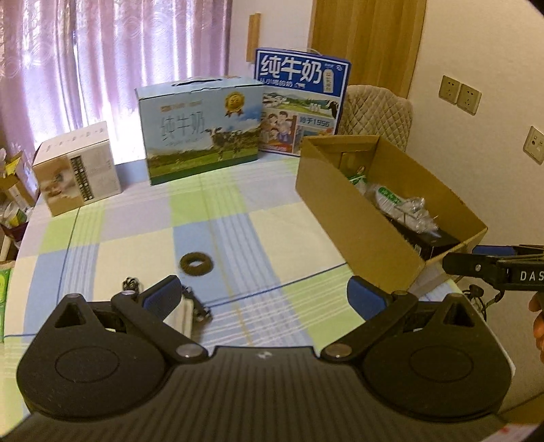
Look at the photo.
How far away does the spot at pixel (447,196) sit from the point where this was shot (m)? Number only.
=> 0.391
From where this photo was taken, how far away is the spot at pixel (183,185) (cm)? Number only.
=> 53.7
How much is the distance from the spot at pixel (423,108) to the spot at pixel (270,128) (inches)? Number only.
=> 25.5
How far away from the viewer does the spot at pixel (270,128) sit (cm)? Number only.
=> 63.1
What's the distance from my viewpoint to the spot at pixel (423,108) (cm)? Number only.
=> 78.1
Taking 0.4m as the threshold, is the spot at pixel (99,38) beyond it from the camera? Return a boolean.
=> true
